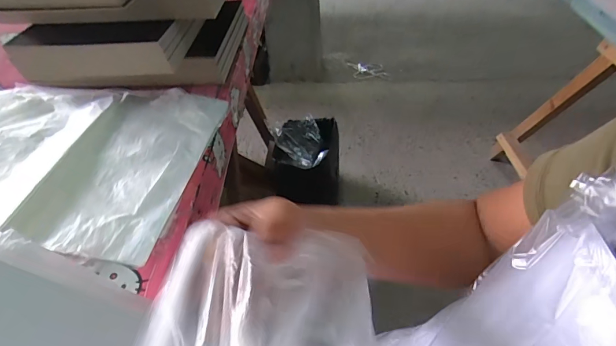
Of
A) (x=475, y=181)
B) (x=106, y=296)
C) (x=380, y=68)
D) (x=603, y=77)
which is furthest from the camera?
(x=380, y=68)

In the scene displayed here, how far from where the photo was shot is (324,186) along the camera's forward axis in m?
1.445

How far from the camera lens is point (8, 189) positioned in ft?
1.620

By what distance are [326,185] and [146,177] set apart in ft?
3.205

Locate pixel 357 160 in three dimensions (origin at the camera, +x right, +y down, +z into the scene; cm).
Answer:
(23.1, -6.1, 168.1)

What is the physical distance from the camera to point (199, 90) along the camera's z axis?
65.1 cm

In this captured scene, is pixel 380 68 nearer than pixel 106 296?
No

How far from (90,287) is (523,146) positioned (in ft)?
5.199

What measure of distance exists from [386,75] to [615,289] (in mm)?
2122

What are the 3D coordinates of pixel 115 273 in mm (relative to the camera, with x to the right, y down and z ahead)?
(-215, 112, 411)

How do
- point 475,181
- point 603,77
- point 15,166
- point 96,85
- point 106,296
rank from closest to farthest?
1. point 106,296
2. point 15,166
3. point 96,85
4. point 603,77
5. point 475,181

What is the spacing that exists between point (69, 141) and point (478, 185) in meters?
1.565

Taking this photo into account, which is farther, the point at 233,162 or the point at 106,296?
the point at 233,162

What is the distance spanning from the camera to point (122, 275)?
1.337 ft

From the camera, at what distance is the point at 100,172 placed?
20.19 inches

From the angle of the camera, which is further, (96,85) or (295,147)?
(295,147)

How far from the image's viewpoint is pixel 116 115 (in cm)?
59.0

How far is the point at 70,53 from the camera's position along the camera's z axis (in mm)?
566

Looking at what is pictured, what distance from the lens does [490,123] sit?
1.810m

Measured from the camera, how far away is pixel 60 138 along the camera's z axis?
1.845ft

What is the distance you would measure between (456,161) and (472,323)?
5.057ft

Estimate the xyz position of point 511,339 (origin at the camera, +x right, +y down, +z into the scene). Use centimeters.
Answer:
(12.5, 10.2, 22.7)

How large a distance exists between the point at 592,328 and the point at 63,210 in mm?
533
